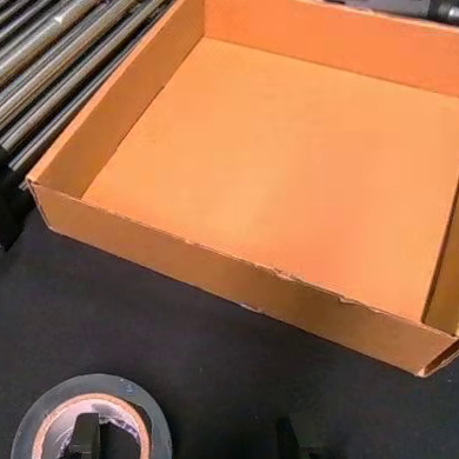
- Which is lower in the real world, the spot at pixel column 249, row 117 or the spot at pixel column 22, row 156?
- The spot at pixel column 249, row 117
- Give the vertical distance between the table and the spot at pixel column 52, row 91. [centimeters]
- 4.7 cm
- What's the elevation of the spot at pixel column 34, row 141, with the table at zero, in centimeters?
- 3.3 cm
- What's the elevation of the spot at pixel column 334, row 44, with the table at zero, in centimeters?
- 1.7 cm
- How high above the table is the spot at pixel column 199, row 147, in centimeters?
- 0.0 cm
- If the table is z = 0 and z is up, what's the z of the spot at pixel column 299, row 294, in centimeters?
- 2.9 cm
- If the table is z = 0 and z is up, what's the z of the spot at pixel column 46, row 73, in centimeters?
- 6.1 cm
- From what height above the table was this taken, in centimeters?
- 19.7 cm
